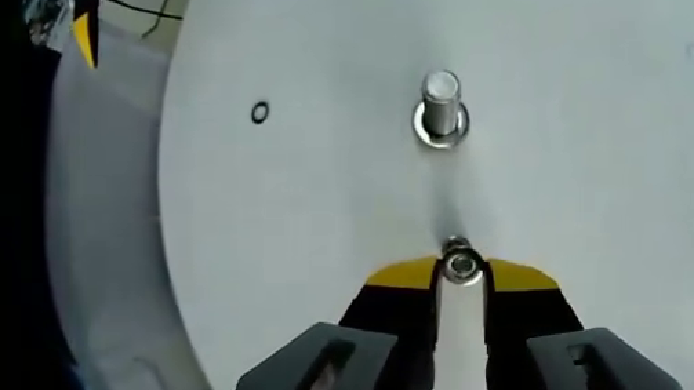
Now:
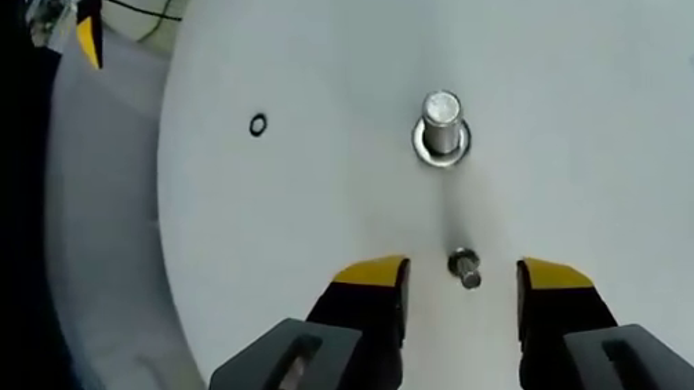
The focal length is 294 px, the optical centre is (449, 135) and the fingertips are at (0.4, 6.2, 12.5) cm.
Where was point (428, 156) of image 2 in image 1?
[427, 137]
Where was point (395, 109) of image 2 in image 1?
[393, 93]
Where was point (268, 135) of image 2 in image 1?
[269, 122]
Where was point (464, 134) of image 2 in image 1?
[462, 116]
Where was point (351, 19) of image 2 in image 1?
[350, 9]
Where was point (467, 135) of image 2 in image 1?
[465, 118]
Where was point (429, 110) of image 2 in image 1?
[430, 88]
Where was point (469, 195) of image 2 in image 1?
[467, 178]
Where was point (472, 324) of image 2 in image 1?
[462, 321]
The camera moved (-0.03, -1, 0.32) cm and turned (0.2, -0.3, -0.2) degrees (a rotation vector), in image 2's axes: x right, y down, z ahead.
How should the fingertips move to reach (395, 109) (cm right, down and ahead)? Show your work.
Match in image 1: (393, 93)
Lens distortion: too large to triangulate
Depth by eye ≈ 20.0 cm
Right of the camera = (x − centre x) × depth / focal length = (395 − 449) × 20.0 / 294 = -3.7 cm
Down from the camera = (y − centre y) × depth / focal length = (109 − 135) × 20.0 / 294 = -1.8 cm
From the fingertips = (right, down, depth) − fingertips = (-3.7, -1.8, 20.0) − (0.4, 6.2, 12.5) = (-4.1, -8.0, 7.5) cm
Is that point where the fingertips would close? no
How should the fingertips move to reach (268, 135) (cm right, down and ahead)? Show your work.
Match in image 1: (269, 122)
Lens distortion: too large to triangulate
Depth by eye ≈ 19.3 cm
Right of the camera ≈ -13.8 cm
Down from the camera ≈ 0.0 cm
From the fingertips = (right, down, depth) − fingertips = (-13.8, 0.0, 19.3) − (0.4, 6.2, 12.5) = (-14.2, -6.2, 6.8) cm
Is that point where the fingertips would close? no
